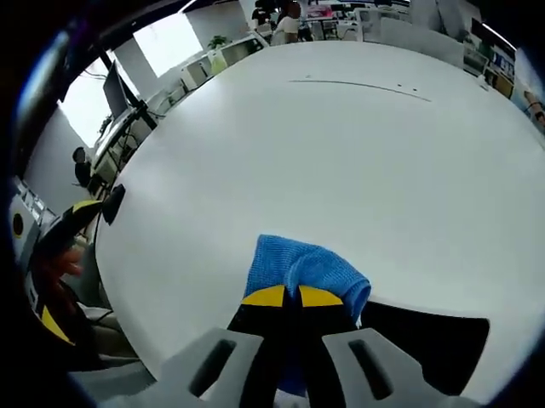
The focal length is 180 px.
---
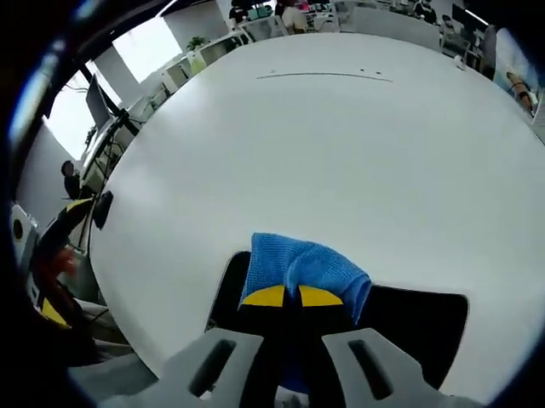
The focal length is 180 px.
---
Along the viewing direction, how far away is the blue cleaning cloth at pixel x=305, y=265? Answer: 11.1 centimetres
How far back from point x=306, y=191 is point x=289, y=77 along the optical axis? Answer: 13.1 centimetres
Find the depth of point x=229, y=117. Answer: 27.5 centimetres
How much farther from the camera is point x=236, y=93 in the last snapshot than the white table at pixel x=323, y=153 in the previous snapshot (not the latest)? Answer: 12.7 centimetres
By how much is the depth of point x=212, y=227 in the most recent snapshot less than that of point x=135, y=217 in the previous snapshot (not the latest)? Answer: 6.8 centimetres
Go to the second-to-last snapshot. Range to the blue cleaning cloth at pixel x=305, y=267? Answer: 11.1 centimetres
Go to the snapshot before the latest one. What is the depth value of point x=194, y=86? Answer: 323.5 centimetres
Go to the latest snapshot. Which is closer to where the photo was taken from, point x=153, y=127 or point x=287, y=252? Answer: point x=287, y=252
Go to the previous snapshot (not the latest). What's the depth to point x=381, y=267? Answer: 12.3 centimetres
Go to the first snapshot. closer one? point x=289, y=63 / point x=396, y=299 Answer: point x=396, y=299
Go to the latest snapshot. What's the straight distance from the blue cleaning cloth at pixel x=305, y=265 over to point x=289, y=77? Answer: 36.1 centimetres
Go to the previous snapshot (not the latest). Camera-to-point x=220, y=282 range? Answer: 15.3 centimetres
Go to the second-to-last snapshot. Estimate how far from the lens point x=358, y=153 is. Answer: 18.4 centimetres
